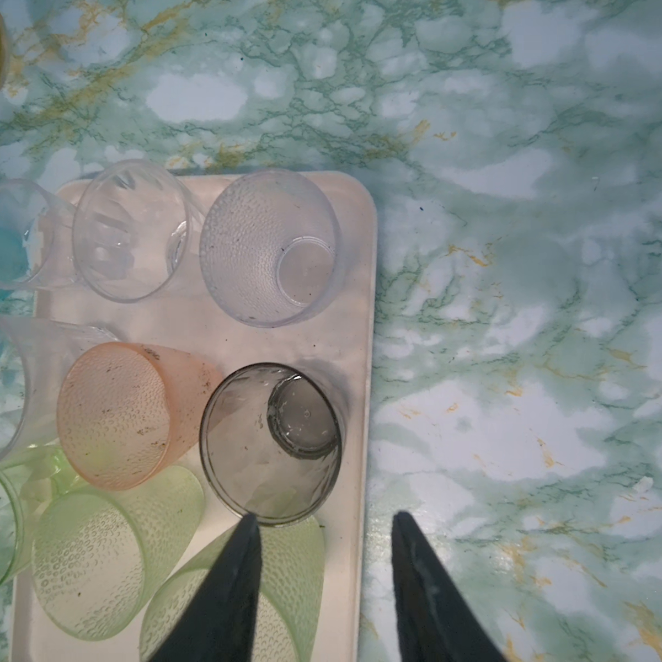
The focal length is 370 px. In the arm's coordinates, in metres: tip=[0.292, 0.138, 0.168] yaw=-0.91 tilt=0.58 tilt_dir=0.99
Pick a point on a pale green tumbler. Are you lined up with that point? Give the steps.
Pale green tumbler: pixel (292, 545)
Going straight down, the gripper lands at: (367, 423)
Offset right in the image ~ -0.037 m
Offset up in the image ~ -0.052 m
Image right, in the arm's axes = (cos(yaw), sin(yaw)) = (cos(-0.91), sin(-0.91)) = (0.614, -0.790)
Image up, in the arm's axes = (-sin(yaw), cos(yaw)) = (0.790, 0.614)
Move = offset right * image right + offset up * image up = -0.037 * (0.614, -0.790) + (-0.052) * (0.790, 0.614) = (-0.064, -0.003) m
Target = tip + move = (0.292, 0.138) + (-0.064, -0.003) = (0.228, 0.135) m
Distance to move = sqrt((-0.064)**2 + (-0.003)**2) = 0.064 m
Lined up (within 0.02 m)? 0.064 >= 0.02, so no
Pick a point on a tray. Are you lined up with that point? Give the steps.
Tray: pixel (179, 318)
Going straight down, the gripper lands at: (367, 423)
Offset right in the image ~ -0.141 m
Offset up in the image ~ 0.066 m
Image right, in the arm's axes = (cos(yaw), sin(yaw)) = (cos(-0.91), sin(-0.91)) = (0.614, -0.790)
Image up, in the arm's axes = (-sin(yaw), cos(yaw)) = (0.790, 0.614)
Move = offset right * image right + offset up * image up = -0.141 * (0.614, -0.790) + 0.066 * (0.790, 0.614) = (-0.034, 0.152) m
Target = tip + move = (0.292, 0.138) + (-0.034, 0.152) = (0.258, 0.290) m
Distance to move = sqrt((-0.034)**2 + 0.152**2) = 0.156 m
Lined up (within 0.02 m)? 0.156 >= 0.02, so no
